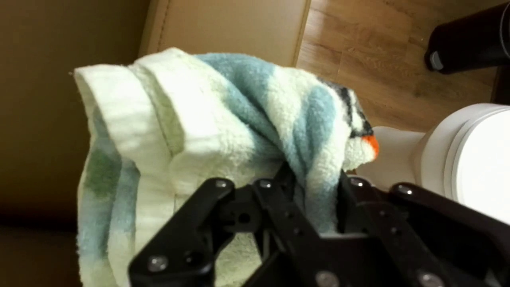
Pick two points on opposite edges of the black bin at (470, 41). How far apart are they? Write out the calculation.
Actual span ≈ 18.9 cm
Edges: (465, 17), (473, 69)
Span in the image = √((473 − 465)² + (69 − 17)²) = 53 px
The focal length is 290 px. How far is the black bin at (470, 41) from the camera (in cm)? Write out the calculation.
Depth = focal length × actual span ÷ span in the image = 290 × 18.9 ÷ 53 = 103.4 cm
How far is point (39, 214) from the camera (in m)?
0.392
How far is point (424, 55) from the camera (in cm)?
115.8
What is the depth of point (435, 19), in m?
1.166
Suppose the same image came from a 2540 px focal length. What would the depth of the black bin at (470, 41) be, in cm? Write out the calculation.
Depth = focal length × actual span ÷ span in the image = 2540 × 18.9 ÷ 53 = 905.8 cm
